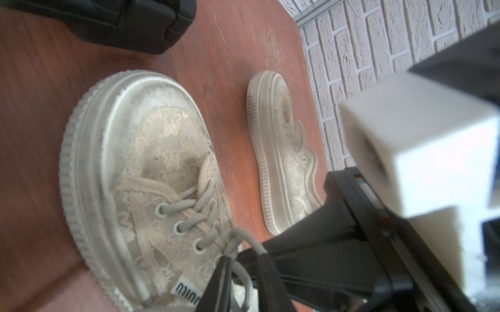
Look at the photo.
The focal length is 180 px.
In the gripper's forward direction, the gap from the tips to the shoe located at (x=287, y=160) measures 16.3 centimeters.
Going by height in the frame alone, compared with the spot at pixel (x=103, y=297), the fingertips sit higher.
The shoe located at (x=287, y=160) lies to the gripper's right.
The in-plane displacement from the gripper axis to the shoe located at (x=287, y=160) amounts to 5.9 centimeters to the right and 2.5 centimeters down.
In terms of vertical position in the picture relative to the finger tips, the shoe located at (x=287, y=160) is further up.
